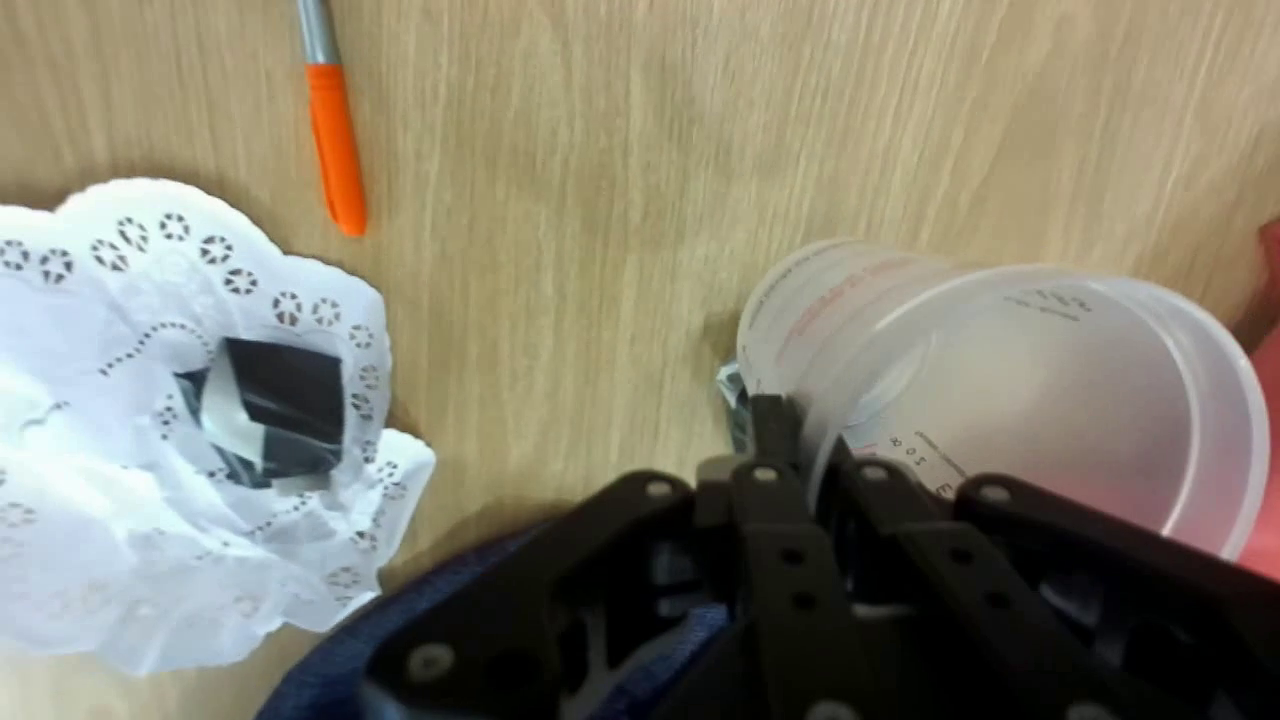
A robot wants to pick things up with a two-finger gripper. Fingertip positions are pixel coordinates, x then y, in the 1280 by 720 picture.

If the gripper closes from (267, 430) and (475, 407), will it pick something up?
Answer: No

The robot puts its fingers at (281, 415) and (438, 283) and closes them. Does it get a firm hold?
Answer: No

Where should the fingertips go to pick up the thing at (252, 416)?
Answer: [[198, 400], [379, 420]]

